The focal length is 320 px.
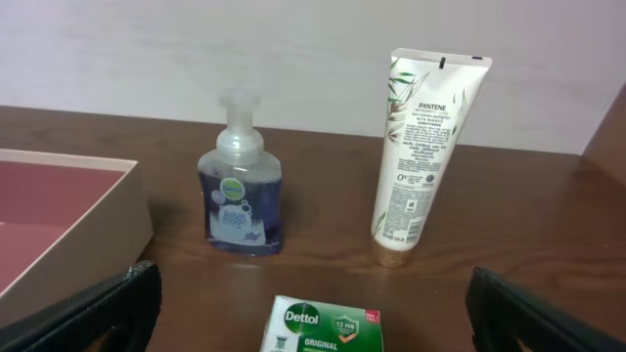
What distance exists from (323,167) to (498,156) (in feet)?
1.14

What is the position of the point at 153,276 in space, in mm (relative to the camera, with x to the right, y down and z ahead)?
(-46, 29, 91)

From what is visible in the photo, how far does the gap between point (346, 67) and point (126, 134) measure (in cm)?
39.3

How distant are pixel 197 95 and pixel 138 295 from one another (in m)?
0.55

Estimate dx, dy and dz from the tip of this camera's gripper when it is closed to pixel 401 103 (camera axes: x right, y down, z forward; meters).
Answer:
(0.075, -0.093, 0.163)

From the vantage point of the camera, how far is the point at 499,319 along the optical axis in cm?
7.9

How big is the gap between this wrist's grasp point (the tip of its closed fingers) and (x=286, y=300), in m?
0.17

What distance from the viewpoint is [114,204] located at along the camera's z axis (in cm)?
26.1

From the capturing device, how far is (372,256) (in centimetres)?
34.3

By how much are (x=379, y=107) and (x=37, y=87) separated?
630 millimetres

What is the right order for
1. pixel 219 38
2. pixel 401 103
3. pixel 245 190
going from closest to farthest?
pixel 401 103, pixel 245 190, pixel 219 38

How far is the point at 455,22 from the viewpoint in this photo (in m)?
0.51

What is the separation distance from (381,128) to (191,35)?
1.223 feet

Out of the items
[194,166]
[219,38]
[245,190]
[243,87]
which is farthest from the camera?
[243,87]

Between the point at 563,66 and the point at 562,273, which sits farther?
the point at 563,66

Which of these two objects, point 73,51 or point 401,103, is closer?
point 401,103

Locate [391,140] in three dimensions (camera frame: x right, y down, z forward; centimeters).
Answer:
(7.1, -3.0, 27.5)

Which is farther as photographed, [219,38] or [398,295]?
[219,38]

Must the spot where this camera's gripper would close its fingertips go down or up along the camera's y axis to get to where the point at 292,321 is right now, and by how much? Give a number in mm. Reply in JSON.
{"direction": "down", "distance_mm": 73}

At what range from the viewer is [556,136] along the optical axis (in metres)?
0.61

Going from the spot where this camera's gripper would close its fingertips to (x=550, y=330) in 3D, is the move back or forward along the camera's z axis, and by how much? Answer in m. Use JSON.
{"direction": "back", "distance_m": 0.032}

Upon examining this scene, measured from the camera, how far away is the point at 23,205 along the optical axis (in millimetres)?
321

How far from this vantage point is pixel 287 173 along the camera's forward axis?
1.556 feet

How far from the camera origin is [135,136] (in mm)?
534

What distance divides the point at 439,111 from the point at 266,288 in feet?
0.71

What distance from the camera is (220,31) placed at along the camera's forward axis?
0.52 meters

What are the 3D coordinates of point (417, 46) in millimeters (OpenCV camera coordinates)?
(179, -214, 527)
